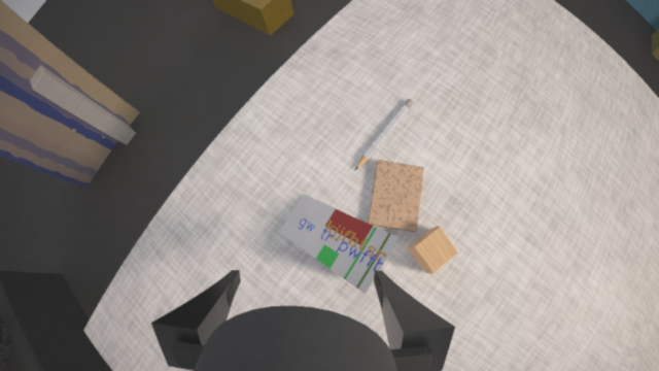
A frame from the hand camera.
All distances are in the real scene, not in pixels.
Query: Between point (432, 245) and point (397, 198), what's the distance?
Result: About 5.7 centimeters
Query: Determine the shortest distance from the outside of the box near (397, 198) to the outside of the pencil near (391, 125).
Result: About 0.7 centimeters
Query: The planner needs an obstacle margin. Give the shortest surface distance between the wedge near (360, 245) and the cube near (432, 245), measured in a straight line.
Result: About 2.1 centimeters
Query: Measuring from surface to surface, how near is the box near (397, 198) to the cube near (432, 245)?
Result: About 0.7 centimeters
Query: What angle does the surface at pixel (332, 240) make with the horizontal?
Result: About 42 degrees
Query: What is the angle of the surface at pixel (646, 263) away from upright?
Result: About 90 degrees
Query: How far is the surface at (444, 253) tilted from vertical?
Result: About 90 degrees
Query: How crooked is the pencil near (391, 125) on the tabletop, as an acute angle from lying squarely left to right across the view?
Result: About 51 degrees
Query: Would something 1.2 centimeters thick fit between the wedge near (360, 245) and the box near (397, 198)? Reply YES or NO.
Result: NO
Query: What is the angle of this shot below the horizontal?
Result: About 76 degrees
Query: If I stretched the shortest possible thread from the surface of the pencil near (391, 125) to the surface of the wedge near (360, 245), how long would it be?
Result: About 4.5 centimeters
